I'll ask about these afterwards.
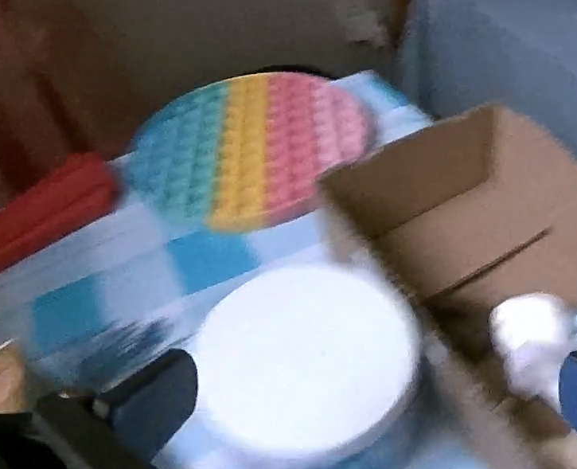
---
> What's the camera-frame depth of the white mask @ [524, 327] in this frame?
About 10.3 inches
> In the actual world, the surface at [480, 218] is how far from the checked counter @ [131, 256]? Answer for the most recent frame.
About 9.4 inches
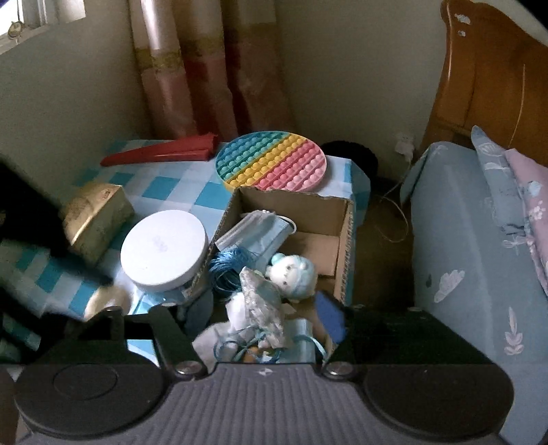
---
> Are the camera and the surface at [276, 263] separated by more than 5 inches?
Yes
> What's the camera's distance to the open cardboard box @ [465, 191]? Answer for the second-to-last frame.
About 15.1 inches
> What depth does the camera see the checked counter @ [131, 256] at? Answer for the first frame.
About 16.1 inches
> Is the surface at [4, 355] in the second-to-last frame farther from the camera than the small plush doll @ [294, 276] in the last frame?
Yes
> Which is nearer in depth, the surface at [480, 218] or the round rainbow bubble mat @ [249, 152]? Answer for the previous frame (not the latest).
The surface at [480, 218]
